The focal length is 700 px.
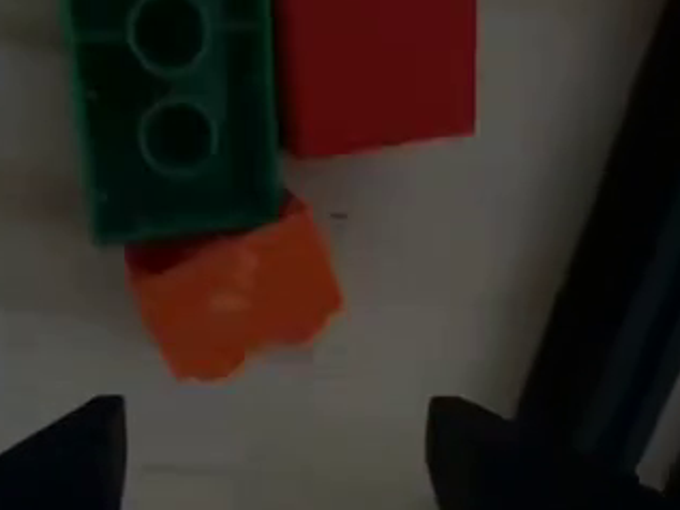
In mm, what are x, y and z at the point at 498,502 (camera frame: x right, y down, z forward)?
(19, 30, 87)

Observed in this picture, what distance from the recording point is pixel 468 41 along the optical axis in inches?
4.53

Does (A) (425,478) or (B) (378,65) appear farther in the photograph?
(A) (425,478)

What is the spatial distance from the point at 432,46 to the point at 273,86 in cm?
2.5

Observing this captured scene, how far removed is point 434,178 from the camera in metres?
0.155

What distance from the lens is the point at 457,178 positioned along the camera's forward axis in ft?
0.515

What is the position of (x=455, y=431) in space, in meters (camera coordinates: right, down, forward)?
(0.015, 0.024, 0.098)

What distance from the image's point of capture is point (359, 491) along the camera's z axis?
0.174 m

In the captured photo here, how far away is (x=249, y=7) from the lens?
0.108 meters

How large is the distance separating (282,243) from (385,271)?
48mm

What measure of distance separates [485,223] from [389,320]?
3.0 cm

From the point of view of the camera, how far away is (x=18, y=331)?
0.134 m

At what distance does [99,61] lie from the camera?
10.5 cm

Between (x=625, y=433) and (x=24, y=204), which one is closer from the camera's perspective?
(x=24, y=204)

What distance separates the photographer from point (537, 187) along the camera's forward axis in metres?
0.164

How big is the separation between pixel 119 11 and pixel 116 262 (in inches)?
2.05

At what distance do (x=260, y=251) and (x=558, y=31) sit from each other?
0.271ft

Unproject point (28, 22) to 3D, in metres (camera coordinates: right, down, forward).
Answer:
(-0.056, -0.042, 0.120)

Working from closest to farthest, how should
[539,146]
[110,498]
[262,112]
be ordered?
[110,498] → [262,112] → [539,146]

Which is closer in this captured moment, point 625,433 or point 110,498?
point 110,498

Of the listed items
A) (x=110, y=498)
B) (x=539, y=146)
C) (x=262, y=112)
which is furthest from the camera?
(x=539, y=146)

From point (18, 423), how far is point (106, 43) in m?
0.084

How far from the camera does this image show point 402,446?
6.83 inches
